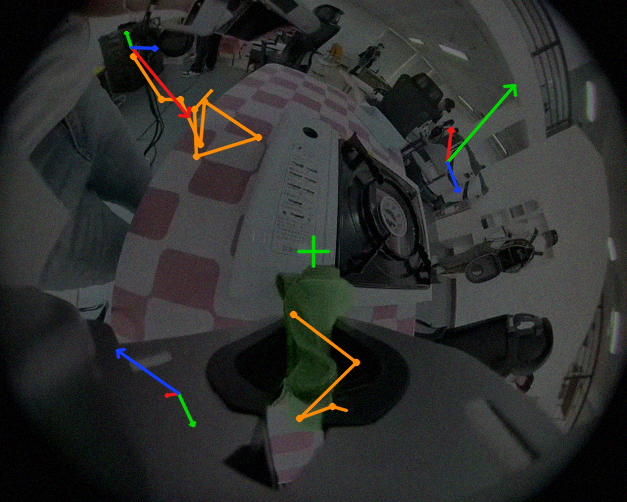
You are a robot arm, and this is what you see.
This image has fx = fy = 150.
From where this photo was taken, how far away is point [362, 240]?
Around 16.7 centimetres.
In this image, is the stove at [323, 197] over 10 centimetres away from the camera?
Yes
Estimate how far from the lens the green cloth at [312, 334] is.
The green cloth at [312, 334] sits about 7.3 centimetres away.
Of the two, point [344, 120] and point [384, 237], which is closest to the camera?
It's point [384, 237].
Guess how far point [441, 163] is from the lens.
Around 144.2 centimetres.
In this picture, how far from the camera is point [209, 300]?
Looks like 15.6 centimetres.
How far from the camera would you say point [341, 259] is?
About 14.6 centimetres.
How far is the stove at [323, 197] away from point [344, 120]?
About 39.5 centimetres.
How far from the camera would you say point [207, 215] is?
The depth is 17.4 centimetres.
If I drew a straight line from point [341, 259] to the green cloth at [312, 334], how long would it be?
Around 8.6 centimetres.
